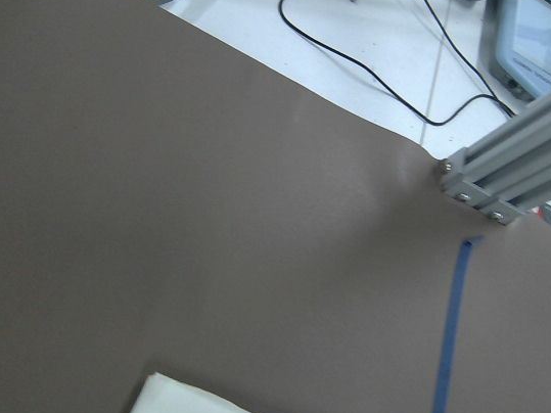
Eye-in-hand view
Q: What is the depth value of the point at 473,224, in inches?
A: 14.6
Q: Verify: the point at 500,236 has smaller depth from the camera than the point at 387,17. Write 1 for yes and 0 for no.
A: 1
Q: Where along the depth axis is the point at 199,289, counting from the camera, in inches?
A: 10.6
